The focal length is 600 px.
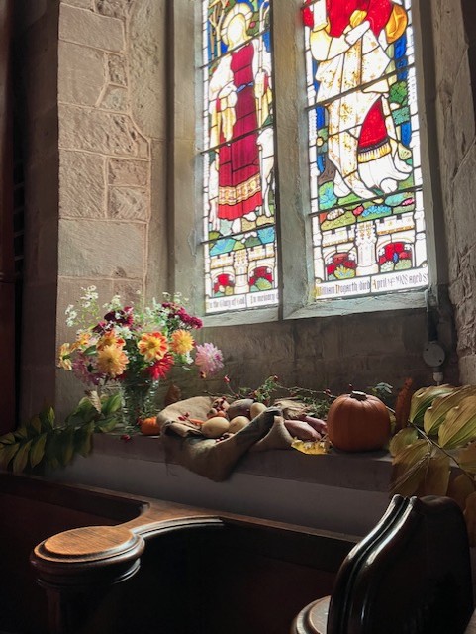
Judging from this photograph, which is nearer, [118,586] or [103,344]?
[118,586]

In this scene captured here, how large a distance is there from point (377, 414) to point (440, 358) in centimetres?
55

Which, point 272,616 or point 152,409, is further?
point 152,409

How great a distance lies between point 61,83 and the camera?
3082 millimetres

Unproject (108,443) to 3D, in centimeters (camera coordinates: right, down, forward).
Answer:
(-55, 54, 257)

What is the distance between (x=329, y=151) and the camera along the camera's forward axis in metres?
2.85

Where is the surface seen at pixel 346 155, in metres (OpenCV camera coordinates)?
(0.50, -0.75, 2.79)

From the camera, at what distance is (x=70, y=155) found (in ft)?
10.0

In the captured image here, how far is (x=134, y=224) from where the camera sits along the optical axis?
3.20 m

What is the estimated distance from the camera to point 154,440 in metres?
2.36

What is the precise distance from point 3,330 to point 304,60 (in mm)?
2053

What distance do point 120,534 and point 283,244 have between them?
5.20 ft

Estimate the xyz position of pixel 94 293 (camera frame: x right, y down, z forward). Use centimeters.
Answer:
(-68, -11, 284)

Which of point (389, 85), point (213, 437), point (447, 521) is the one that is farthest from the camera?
point (389, 85)

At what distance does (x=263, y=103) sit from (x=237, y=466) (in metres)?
1.98

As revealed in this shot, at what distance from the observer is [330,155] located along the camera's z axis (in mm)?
2846

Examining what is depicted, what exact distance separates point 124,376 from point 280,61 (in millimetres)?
1730

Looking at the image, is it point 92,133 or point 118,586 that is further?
point 92,133

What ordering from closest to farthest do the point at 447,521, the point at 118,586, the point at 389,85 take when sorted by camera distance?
the point at 447,521, the point at 118,586, the point at 389,85

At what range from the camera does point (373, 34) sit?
2758 mm

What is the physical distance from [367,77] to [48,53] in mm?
1675

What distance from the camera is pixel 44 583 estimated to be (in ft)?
5.04

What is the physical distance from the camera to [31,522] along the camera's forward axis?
2.73 metres
